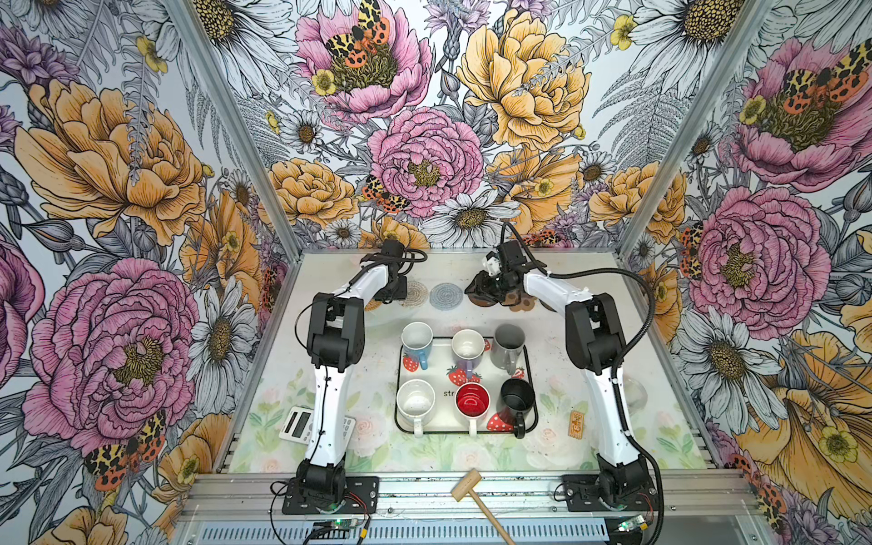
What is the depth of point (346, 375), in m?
0.66
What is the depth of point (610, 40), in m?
0.80
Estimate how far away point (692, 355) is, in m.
0.95
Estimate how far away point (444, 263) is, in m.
1.22
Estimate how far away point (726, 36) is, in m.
0.79
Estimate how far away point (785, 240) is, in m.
0.69
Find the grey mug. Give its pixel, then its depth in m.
(509, 337), 0.908 m
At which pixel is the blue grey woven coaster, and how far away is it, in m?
(443, 296), 1.109 m
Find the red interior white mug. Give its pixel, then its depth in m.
(472, 400), 0.871 m
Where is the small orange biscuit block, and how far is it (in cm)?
(576, 429), 83.1 cm
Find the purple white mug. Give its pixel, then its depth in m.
(468, 344), 0.931 m
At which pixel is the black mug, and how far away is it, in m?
(518, 395), 0.880 m
